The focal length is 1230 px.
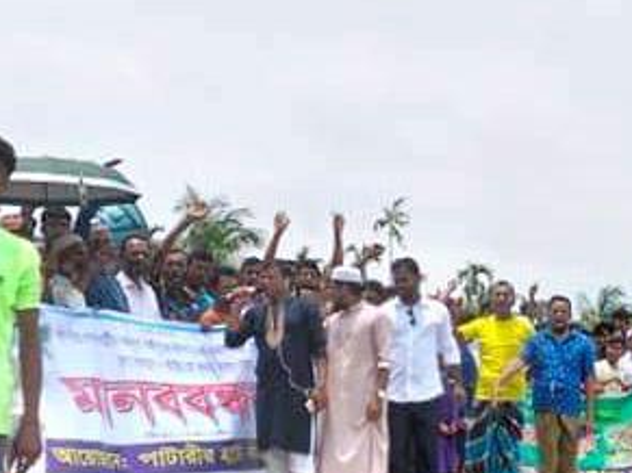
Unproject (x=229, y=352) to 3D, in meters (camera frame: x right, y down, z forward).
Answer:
(-0.56, 0.78, 8.33)

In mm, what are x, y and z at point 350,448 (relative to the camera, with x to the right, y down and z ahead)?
(223, 1366, 7928)

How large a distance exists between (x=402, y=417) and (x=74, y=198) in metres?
2.78

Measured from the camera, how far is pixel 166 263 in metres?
9.04

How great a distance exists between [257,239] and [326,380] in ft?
56.4

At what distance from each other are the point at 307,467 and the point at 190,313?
5.91 ft

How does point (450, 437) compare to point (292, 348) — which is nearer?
point (292, 348)

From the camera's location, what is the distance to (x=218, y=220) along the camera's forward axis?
86.7 ft

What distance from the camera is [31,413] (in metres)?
4.57

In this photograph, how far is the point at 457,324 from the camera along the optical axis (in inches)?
436

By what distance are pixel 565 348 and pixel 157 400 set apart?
126 inches

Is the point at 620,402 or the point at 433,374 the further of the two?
the point at 620,402

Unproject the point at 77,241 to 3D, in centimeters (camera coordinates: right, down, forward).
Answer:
(-136, 5, 753)

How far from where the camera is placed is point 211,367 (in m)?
8.14

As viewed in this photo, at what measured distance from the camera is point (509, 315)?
9.78 metres

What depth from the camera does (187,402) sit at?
25.8 ft

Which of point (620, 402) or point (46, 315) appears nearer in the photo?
point (46, 315)

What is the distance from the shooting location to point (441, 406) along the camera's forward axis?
8782 millimetres

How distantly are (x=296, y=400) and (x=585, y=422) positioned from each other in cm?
277

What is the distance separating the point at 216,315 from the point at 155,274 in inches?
20.1

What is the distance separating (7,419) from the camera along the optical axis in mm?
4513
